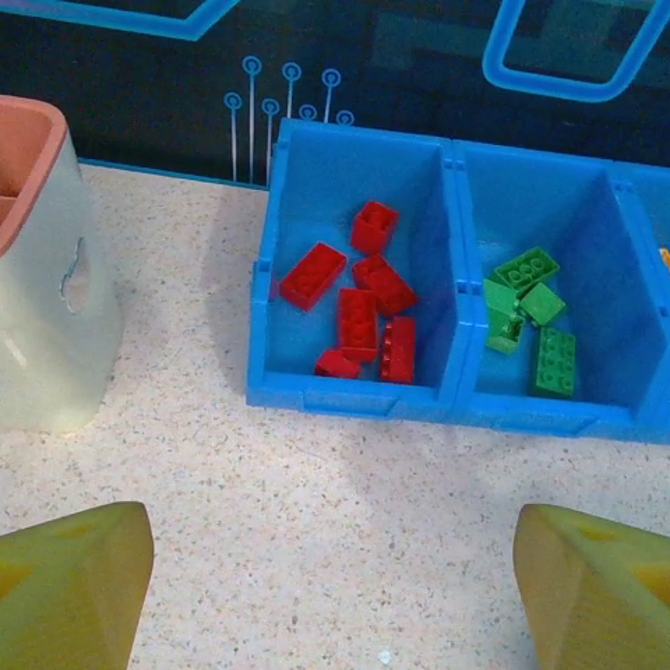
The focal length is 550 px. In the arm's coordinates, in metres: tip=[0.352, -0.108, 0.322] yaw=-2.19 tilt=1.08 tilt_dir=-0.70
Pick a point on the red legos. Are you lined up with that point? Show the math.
Red legos: at (359, 302)
Going straight down, the gripper lands at: (262, 660)
Offset right in the image ≈ 0.063 m
Offset up in the image ≈ 0.273 m
Image right, in the arm's axes = (cos(yaw), sin(yaw)) = (cos(-2.19), sin(-2.19)) = (-0.580, -0.814)
Image up, in the arm's axes = (-sin(yaw), cos(yaw)) = (0.814, -0.580)
Move = offset right × image right + offset up × image up = 0.063 × (-0.580, -0.814) + 0.273 × (0.814, -0.580) = (0.186, -0.210) m
Goal = tip + move = (0.352, -0.108) + (0.186, -0.210) = (0.538, -0.318) m
Length of the move = √(0.186² + (-0.210)²) = 0.281 m
Lined up (within 0.02 m)? 0.281 ≥ 0.02, so no
